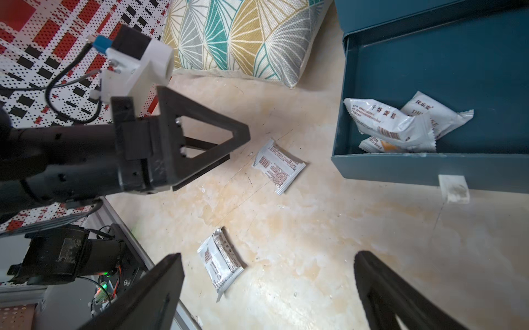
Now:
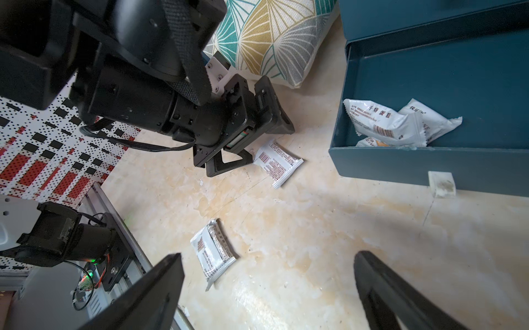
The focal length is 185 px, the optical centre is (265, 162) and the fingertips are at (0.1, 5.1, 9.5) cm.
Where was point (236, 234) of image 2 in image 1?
[242, 242]
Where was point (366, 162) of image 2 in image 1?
[372, 168]
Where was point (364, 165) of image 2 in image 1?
[370, 171]
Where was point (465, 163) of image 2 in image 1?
[480, 167]
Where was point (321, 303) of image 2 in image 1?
[332, 311]
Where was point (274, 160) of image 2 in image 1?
[275, 164]
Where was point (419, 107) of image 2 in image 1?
[425, 101]
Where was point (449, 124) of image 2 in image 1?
[459, 119]
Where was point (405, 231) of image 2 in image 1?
[416, 236]
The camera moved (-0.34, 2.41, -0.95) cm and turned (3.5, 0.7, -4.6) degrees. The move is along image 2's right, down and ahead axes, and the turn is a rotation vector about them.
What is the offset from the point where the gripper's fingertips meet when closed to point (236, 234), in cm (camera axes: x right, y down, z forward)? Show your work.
In image 1: (242, 242)
Lens distortion: small
With the camera's turn undone = (242, 242) rotated by (-3.5, -0.7, 4.6) degrees = (232, 254)
Shift in y = 254 − 234 = 20 px
Pixels from centre = 254 − 162 = 92 px
Depth = (focal length × move down − pixels from centre × move ahead) ÷ shift = (185 × 2.41 − 92 × (-0.95)) ÷ 20 = (445.85 − (-87.4)) ÷ 20 = 533.25 ÷ 20 = 26.7 cm
Right of the camera ≈ -4.2 cm
Down from the camera ≈ 9.7 cm
From the fingertips = (right, down, depth) − fingertips = (-4.2, 9.7, 26.7) − (0.1, 5.1, 9.5) = (-4.3, 4.6, 17.2) cm
Between the fingers? no
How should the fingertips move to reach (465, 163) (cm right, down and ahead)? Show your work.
In image 1: (480, 167)
Lens distortion: small
With the camera's turn undone = (480, 167) rotated by (-3.5, -0.7, 4.6) degrees = (475, 195)
Shift in y = 195 − 163 = 32 px
Pixels from centre = 195 − 162 = 33 px
Depth = (focal length × move down − pixels from centre × move ahead) ÷ shift = (185 × 2.41 − 33 × (-0.95)) ÷ 32 = (445.85 − (-31.35)) ÷ 32 = 477.2 ÷ 32 = 14.9 cm
Right of the camera = (x − centre x) × depth ÷ focal length = (465 − 265) × 14.9 ÷ 185 = 16.1 cm
Down from the camera = (y − centre y) × depth ÷ focal length = (163 − 162) × 14.9 ÷ 185 = 0.1 cm
From the fingertips = (right, down, depth) − fingertips = (16.1, 0.1, 14.9) − (0.1, 5.1, 9.5) = (16.0, -5.0, 5.4) cm
Between the fingers? no
